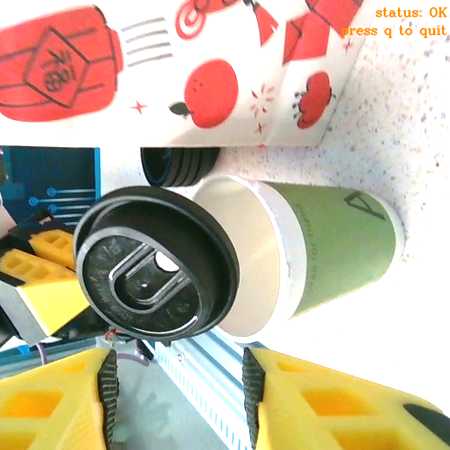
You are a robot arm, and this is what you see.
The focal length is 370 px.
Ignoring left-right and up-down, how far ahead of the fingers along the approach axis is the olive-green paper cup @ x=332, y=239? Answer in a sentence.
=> Moving straight along its axis, the tool tip reaches the level of the olive-green paper cup @ x=332, y=239 after 8.9cm.
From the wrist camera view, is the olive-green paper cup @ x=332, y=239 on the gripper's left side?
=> No
